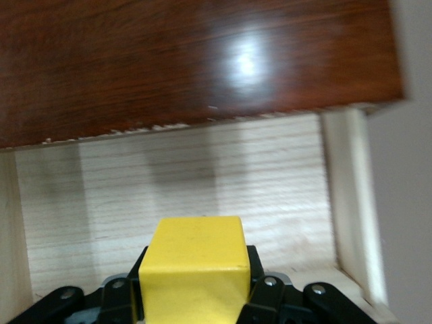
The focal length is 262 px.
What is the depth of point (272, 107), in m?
0.168
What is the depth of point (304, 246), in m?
0.284
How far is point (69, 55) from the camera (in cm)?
18.4
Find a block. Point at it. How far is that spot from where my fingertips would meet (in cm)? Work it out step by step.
Where the fingertips would meet: at (200, 258), depth ~ 16.4 cm
Block: at (196, 270), depth ~ 10.9 cm
Ahead = object depth - fingertip depth = 10.9 - 16.4 = -5.5 cm
Right of the fingertips ~ 0.2 cm
Down from the fingertips ~ -1.5 cm
Total distance = sqrt(ahead**2 + right**2 + down**2) = sqrt((-5.5)**2 + 0.2**2 + (-1.5)**2) = 5.7 cm
